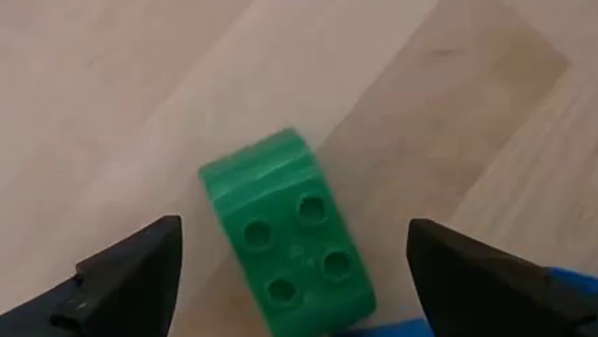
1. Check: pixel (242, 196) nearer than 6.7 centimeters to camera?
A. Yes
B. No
B. No
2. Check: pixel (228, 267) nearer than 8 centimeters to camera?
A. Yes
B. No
B. No
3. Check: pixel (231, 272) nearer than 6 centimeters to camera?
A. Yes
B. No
B. No
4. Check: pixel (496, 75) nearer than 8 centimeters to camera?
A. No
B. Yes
A. No
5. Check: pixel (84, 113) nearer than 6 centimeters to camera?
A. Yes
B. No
B. No
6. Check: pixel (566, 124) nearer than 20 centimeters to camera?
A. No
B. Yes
B. Yes
